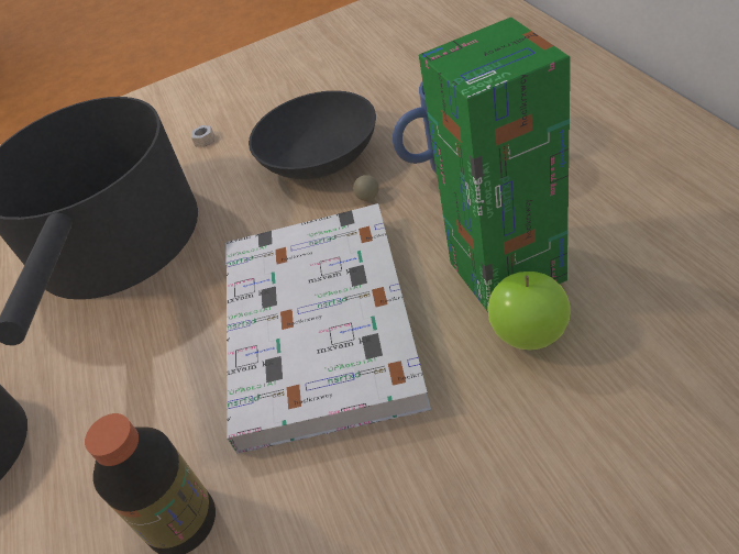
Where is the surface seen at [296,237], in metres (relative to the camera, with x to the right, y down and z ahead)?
(-0.071, -0.038, 0.670)

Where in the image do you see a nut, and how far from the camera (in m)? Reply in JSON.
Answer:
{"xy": [202, 135], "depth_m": 0.852}

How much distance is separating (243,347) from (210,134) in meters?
0.371

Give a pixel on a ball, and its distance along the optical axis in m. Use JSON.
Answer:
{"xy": [365, 188], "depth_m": 0.706}

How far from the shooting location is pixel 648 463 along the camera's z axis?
1.574 feet

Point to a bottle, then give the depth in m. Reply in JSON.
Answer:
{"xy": [150, 485], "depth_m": 0.435}

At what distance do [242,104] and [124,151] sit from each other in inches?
7.10

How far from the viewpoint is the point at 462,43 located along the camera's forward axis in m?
0.489

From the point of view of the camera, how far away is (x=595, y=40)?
864 millimetres

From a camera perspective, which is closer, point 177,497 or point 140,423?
point 177,497

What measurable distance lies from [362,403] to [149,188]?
0.310 m

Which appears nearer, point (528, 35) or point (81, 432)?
point (528, 35)

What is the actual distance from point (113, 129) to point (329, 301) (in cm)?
36.5

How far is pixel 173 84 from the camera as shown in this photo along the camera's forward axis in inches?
39.05

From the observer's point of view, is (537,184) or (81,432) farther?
(81,432)

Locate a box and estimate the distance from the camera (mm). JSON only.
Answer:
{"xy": [500, 152], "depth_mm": 481}

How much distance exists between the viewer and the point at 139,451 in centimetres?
43.3

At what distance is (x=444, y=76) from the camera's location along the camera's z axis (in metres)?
0.465

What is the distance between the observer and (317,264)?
63.9 cm

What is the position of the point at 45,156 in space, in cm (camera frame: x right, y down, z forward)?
(-36.7, -13.7, 77.1)

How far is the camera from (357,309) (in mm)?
591
